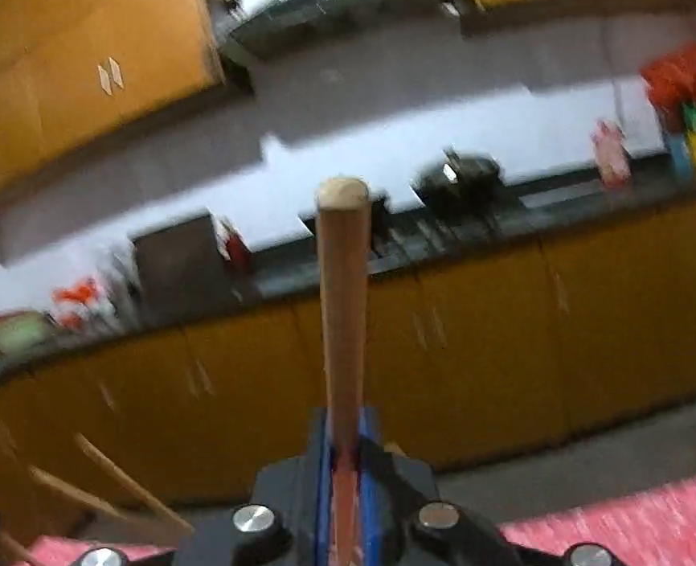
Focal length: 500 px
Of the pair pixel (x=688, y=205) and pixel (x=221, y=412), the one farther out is pixel (x=221, y=412).
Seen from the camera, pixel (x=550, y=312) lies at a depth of 1.37 meters.
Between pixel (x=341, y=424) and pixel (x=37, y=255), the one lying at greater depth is pixel (x=37, y=255).
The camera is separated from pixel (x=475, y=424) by 1.48 meters.
